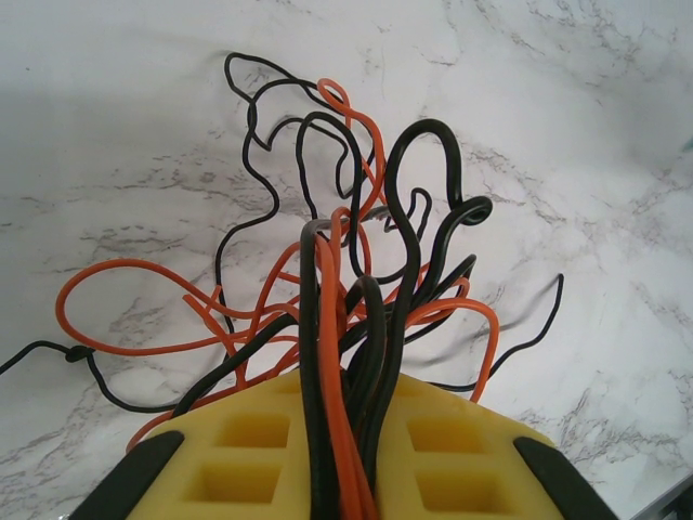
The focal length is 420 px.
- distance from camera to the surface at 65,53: 13.7 centimeters
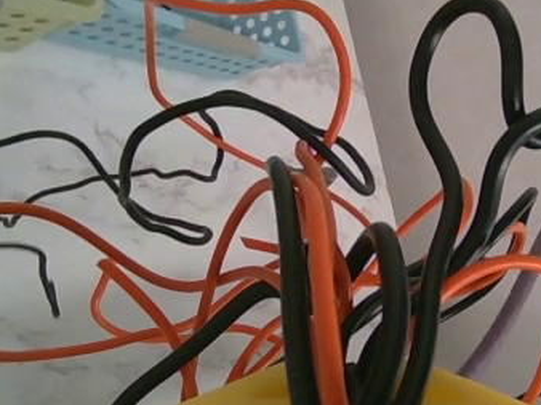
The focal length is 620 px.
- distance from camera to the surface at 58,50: 45.5 centimeters
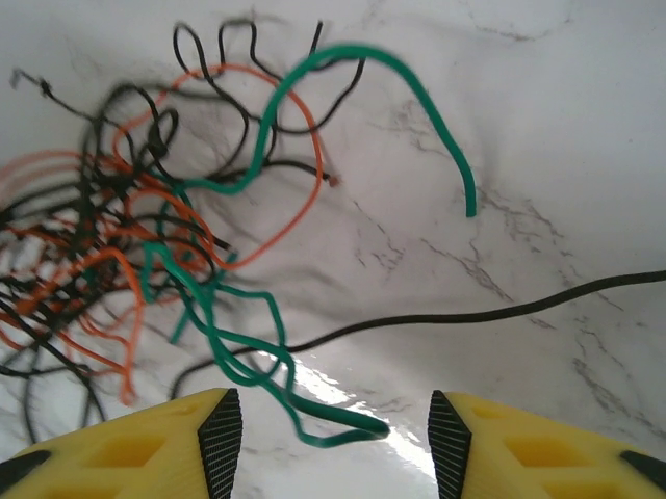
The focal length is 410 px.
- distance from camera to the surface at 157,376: 18.2 centimeters
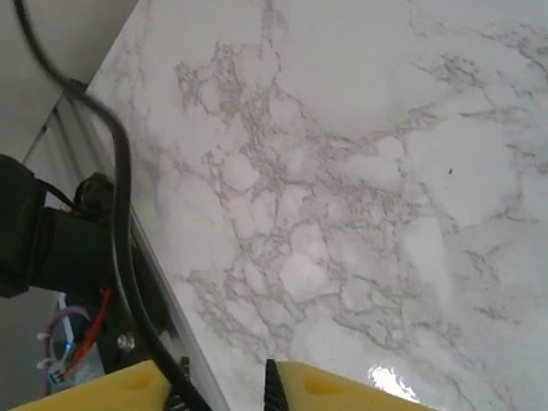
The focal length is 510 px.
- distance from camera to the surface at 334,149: 29.0 centimeters
